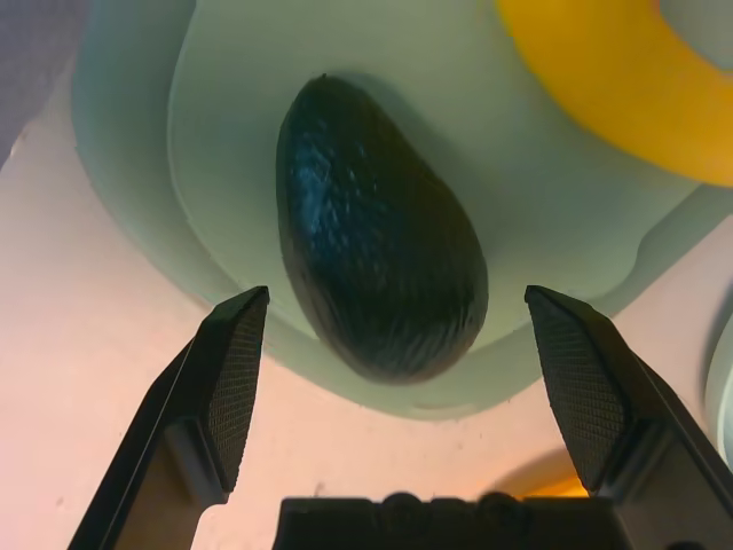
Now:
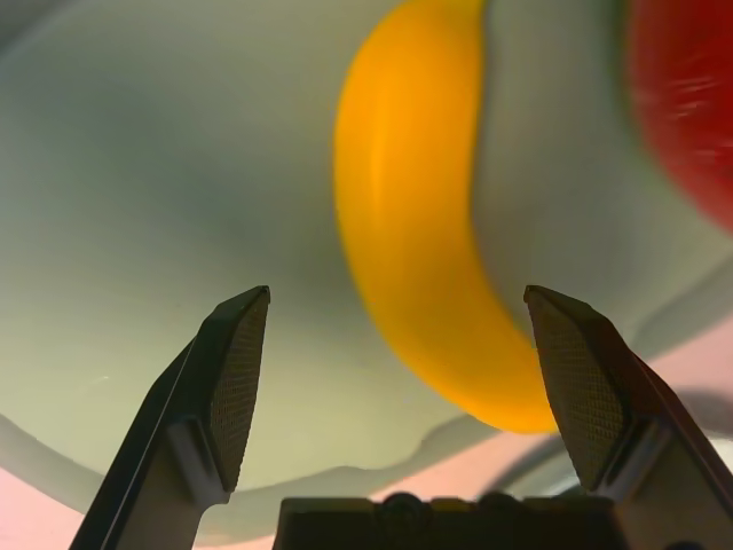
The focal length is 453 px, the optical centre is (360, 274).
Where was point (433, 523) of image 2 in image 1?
on the gripper
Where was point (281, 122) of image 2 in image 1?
out of view
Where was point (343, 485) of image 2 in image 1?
hidden
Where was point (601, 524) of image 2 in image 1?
on the gripper
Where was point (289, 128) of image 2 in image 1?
out of view
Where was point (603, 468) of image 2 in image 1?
on the gripper
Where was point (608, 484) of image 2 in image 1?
on the gripper
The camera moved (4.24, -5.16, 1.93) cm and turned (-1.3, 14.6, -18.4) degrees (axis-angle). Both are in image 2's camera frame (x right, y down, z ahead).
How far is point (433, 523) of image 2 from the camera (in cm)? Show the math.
In image 1: it moves with the camera, so can't triangulate
Estimated depth: about 6.1 cm
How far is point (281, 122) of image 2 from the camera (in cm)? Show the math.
In image 1: out of view, so can't triangulate
Estimated depth: about 12.1 cm
